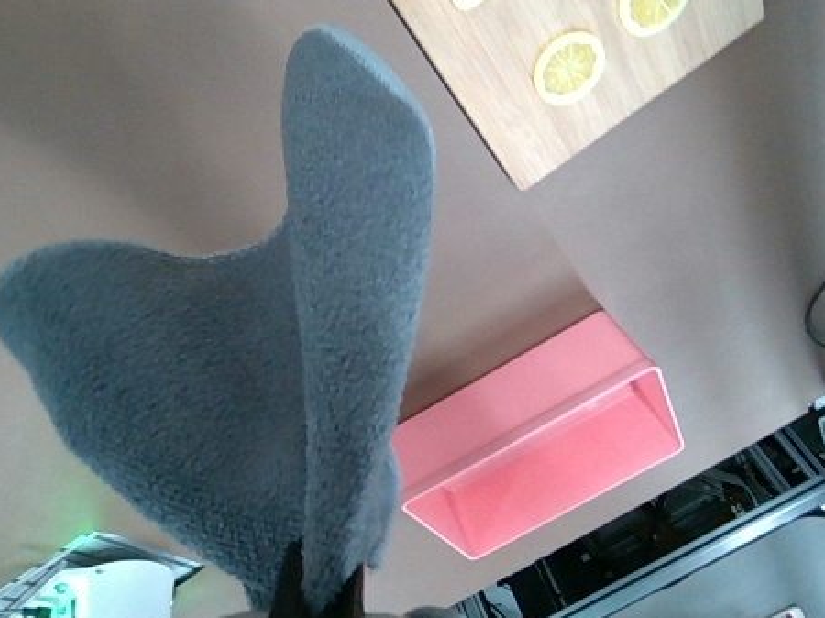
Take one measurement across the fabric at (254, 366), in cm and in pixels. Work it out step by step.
Actual size ≈ 9.8 cm
Endpoints: (108, 482), (428, 230)
Size in the image = √((428 - 108)² + (482 - 230)²) = 407 px
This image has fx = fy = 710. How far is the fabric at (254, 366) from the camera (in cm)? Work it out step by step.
Distance = focal length · actual size / size in the image = 710 · 9.8 / 407 = 17.1 cm
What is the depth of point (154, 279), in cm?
19.0
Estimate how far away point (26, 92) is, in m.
0.457
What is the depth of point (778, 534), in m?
1.813
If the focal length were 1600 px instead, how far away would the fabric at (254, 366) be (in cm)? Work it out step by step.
Distance = focal length · actual size / size in the image = 1600 · 9.8 / 407 = 38.5 cm
